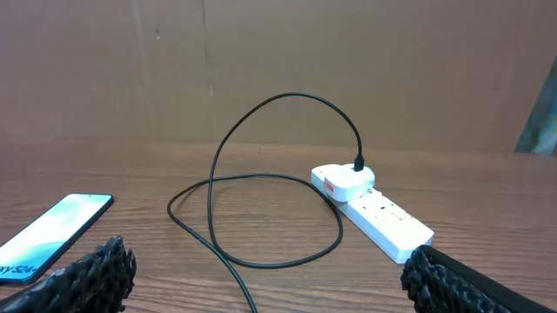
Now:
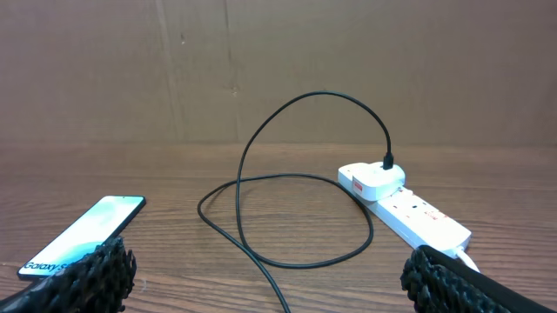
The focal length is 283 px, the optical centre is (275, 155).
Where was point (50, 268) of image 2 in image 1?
[3, 270]
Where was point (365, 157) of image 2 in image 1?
[337, 159]
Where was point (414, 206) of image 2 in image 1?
[382, 207]
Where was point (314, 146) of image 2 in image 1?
[289, 147]
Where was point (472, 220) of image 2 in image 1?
[435, 221]
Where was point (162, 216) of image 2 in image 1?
[130, 216]
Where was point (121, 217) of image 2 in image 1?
[86, 216]
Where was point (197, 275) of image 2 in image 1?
[165, 275]
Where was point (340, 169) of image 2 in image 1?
[313, 170]
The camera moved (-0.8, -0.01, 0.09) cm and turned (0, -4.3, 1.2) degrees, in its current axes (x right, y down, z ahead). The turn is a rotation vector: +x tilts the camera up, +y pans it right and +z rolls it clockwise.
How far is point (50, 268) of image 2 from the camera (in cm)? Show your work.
In image 1: (3, 270)
Lens distortion: small
Without the rotation = (3, 270) rotated by (0, 4.3, -1.2) degrees = (43, 268)
Disparity in x = 43 - 50 = -7 px, too small to triangulate
Depth ≈ 32.3 cm
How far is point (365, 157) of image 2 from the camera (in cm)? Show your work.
In image 1: (337, 159)
Lens distortion: small
Without the rotation = (337, 159) rotated by (0, 4.3, -1.2) degrees = (360, 158)
Disparity in x = 360 - 365 = -5 px, too small to triangulate
Depth ≈ 55.5 cm
